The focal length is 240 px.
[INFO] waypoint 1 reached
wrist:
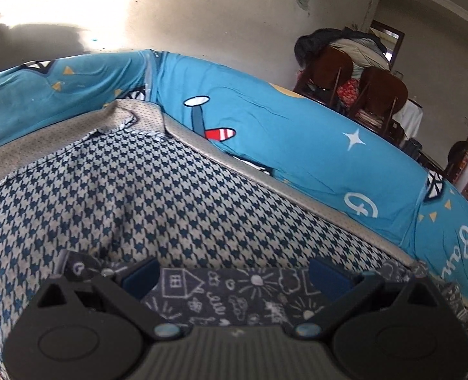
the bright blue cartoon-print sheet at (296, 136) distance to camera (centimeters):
46.8
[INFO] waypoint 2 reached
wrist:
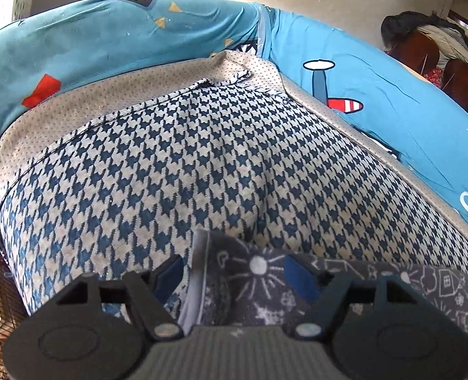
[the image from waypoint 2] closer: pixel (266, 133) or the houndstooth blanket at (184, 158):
houndstooth blanket at (184, 158)
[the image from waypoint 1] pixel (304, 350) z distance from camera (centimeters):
4.9
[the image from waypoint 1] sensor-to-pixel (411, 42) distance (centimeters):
257.3
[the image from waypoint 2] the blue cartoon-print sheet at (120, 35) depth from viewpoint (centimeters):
25.9
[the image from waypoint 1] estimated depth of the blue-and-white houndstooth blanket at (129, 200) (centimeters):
33.8
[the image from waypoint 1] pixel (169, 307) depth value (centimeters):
23.4
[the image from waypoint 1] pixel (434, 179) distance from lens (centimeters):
37.5
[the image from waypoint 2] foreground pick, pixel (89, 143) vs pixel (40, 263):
pixel (40, 263)
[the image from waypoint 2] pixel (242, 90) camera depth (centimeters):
42.1
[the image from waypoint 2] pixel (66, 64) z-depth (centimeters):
22.5
